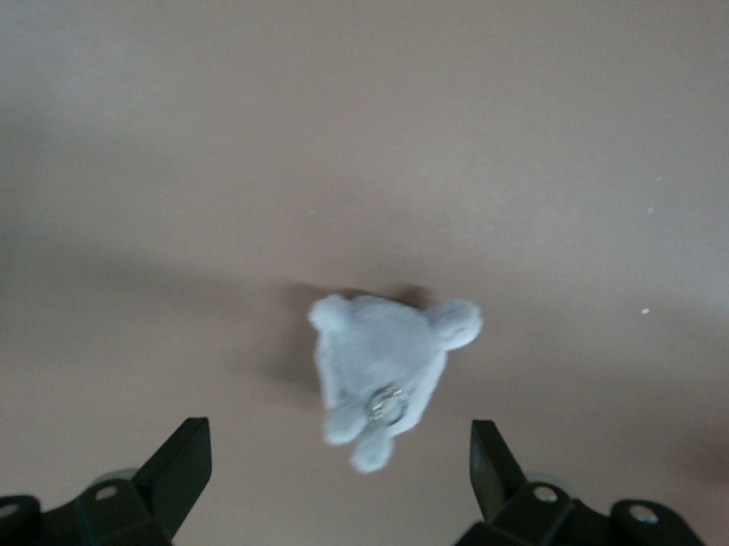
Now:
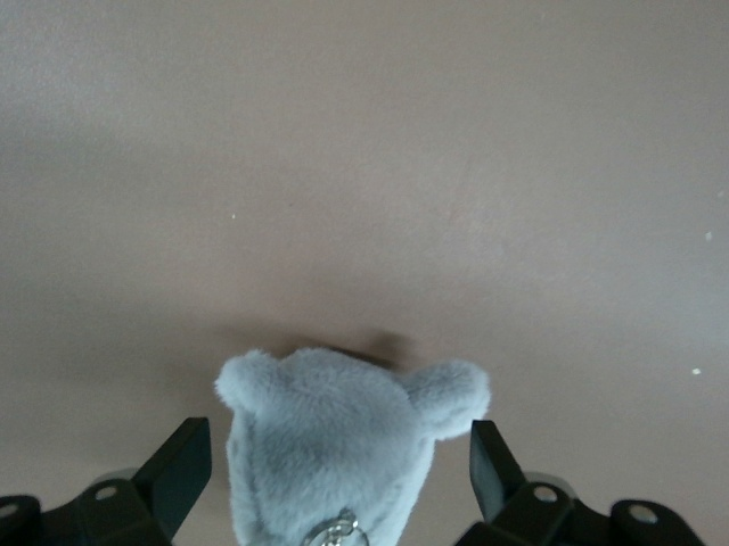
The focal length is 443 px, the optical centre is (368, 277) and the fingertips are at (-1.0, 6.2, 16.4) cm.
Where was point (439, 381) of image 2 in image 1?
[447, 312]
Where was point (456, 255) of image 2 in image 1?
[460, 231]
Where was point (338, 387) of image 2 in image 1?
[383, 316]
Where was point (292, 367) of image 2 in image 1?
[356, 305]
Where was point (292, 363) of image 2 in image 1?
[356, 302]
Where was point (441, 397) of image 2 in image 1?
[449, 321]
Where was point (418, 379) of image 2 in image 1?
[434, 312]
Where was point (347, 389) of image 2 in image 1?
[389, 318]
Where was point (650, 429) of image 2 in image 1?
[610, 354]
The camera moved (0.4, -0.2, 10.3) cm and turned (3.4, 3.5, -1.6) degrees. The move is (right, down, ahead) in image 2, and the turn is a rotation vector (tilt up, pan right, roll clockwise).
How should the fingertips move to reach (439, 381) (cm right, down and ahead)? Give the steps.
Same point in image 1: (447, 312)
Lens distortion: small
Without the rotation = (447, 312) rotated by (-3.4, -3.5, 1.6) degrees = (418, 340)
Shift in y = 340 - 381 = -41 px
Pixels from centre = 340 - 277 = 63 px
Depth = (focal length * move down - pixels from centre * move ahead) / shift = (443 * (-0.2) - 63 * 10.3) / (-41) = (-88.6 - 648.9) / (-41) = -737.5 / (-41) = 18.0 cm
Right of the camera = (x - centre x) * depth / focal length = (439 - 368) * 18.0 / 443 = 2.9 cm
Down from the camera = (y - centre y) * depth / focal length = (381 - 277) * 18.0 / 443 = 4.2 cm
From the fingertips = (right, down, depth) - fingertips = (2.9, 4.2, 18.0) - (-1.0, 6.2, 16.4) = (3.9, -2.0, 1.6) cm
Would the fingertips close on that exact spot? no
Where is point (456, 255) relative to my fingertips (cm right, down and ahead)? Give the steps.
Same point in image 1: (460, 231)
Lens distortion: small
Without the rotation = (460, 231) rotated by (-3.4, -3.5, 1.6) degrees = (433, 260)
Shift in x = 433 - 456 = -23 px
Pixels from centre = 433 - 368 = 65 px
Depth = (focal length * move right - pixels from centre * move ahead) / shift = (443 * 0.4 - 65 * 10.3) / (-23) = (177.2 - 669.5) / (-23) = -492.3 / (-23) = 21.4 cm
Right of the camera = (x - centre x) * depth / focal length = (456 - 368) * 21.4 / 443 = 4.3 cm
Down from the camera = (y - centre y) * depth / focal length = (255 - 277) * 21.4 / 443 = -1.1 cm
From the fingertips = (right, down, depth) - fingertips = (4.3, -1.1, 21.4) - (-1.0, 6.2, 16.4) = (5.3, -7.3, 5.0) cm
Would the fingertips close on that exact spot? no
